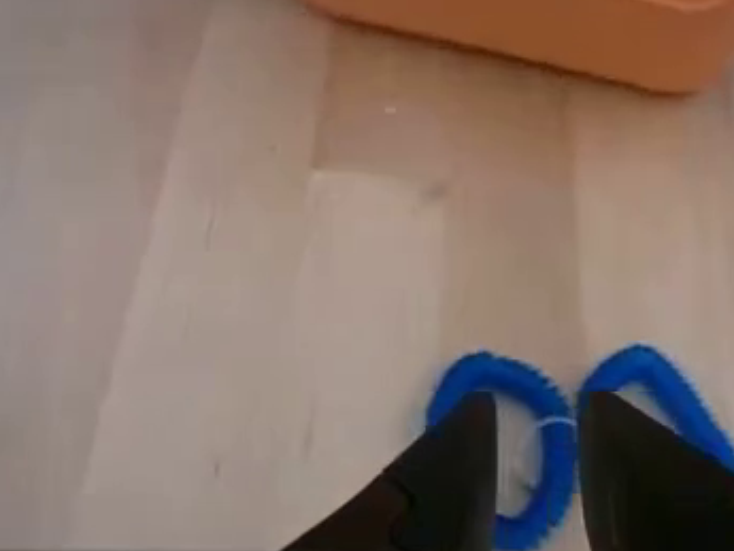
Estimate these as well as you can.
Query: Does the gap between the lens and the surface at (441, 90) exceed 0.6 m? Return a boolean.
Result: False
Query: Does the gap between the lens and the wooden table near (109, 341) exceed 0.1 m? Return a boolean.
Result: True
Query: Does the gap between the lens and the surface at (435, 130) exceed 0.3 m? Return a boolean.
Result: False
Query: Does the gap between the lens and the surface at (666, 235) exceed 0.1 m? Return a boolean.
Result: True
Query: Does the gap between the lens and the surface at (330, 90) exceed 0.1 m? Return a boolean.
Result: True
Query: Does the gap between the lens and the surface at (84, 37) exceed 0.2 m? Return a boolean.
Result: True
